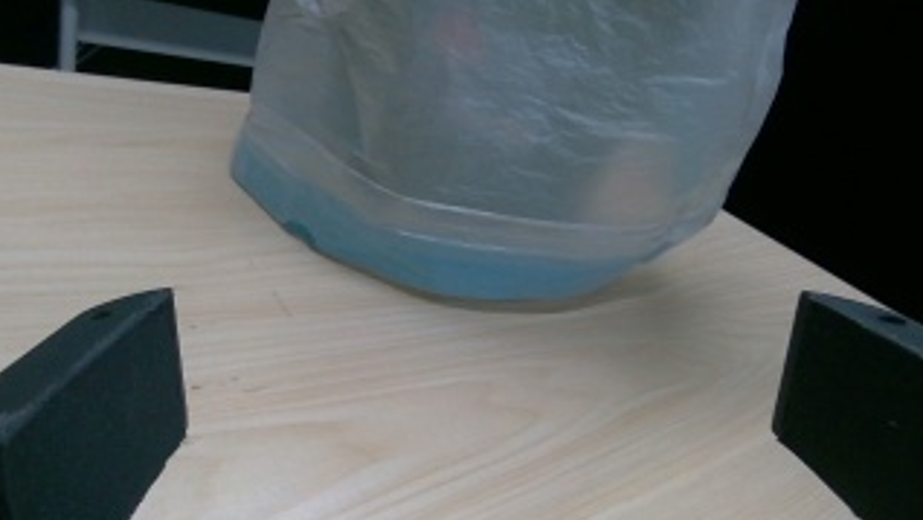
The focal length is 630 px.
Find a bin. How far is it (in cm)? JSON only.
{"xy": [506, 111], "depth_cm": 28.1}
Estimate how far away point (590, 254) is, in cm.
32.8
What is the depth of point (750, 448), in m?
0.29
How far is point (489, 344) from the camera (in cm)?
30.3
